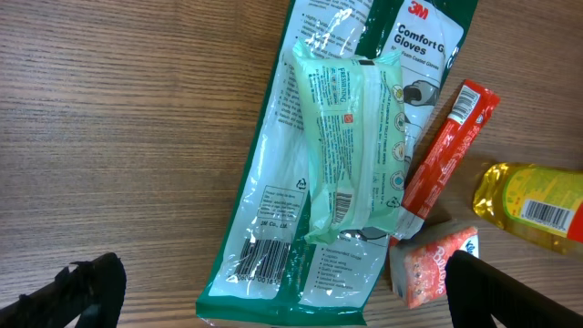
The bottle appears at a camera distance of 23.2 centimeters.
To point right at the pale green wipes packet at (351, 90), I need to shift 3.6 centimeters to the right and 3.3 centimeters up.
Compared with the fingertips, the bottle sits off to the side by 18.8 centimeters to the right.
Ignoring sideways offset, the pale green wipes packet is ahead of the fingertips along the gripper's pointing direction by 11.0 centimeters.
